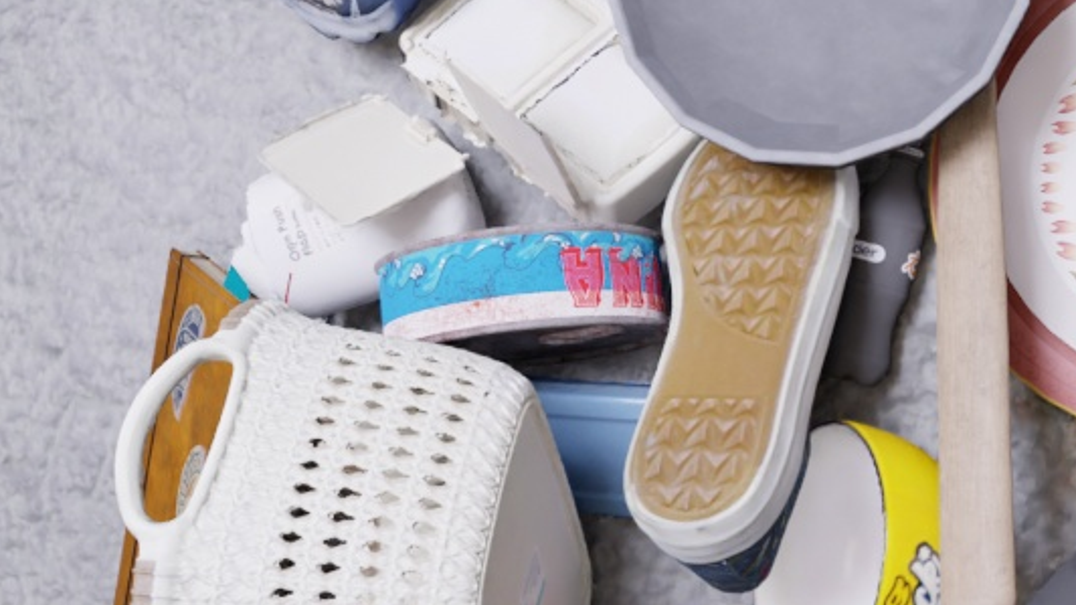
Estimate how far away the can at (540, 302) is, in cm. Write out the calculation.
Edge pixels: (379, 304), (667, 286)
Real size across the view ≈ 13.0 cm
Size in pixels = sqrt((667 - 379)^2 + (304 - 286)^2) = 289 px
Focal length ≈ 1860 px
Depth = focal length * real size / size in pixels = 1860 * 13.0 / 289 = 83.7 cm
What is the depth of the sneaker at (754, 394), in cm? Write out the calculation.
Edge pixels: (794, 165), (711, 586)
Real size across the view ≈ 18.3 cm
Size in pixels = sqrt((794 - 711)^2 + (586 - 165)^2) = 429 px
Depth = focal length * real size / size in pixels = 1860 * 18.3 / 429 = 79.3 cm
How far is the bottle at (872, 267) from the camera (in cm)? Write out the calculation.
Edge pixels: (904, 147), (863, 386)
Real size across the view ≈ 10.8 cm
Size in pixels = sqrt((904 - 863)^2 + (386 - 147)^2) = 242 px
Depth = focal length * real size / size in pixels = 1860 * 10.8 / 242 = 83.0 cm
